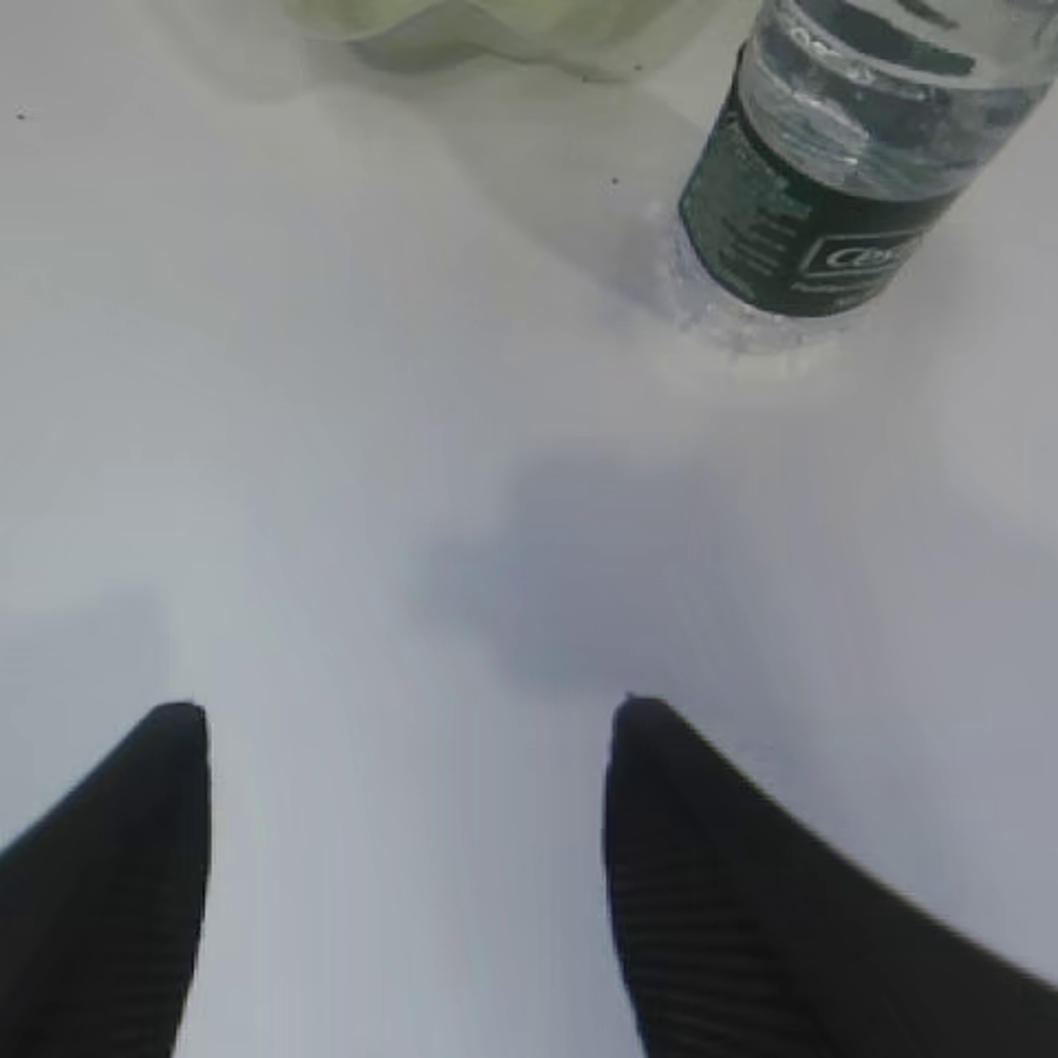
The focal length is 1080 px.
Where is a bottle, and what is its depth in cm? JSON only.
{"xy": [849, 179], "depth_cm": 23.5}
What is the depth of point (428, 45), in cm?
34.4
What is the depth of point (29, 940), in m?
0.074
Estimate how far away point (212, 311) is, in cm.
32.1
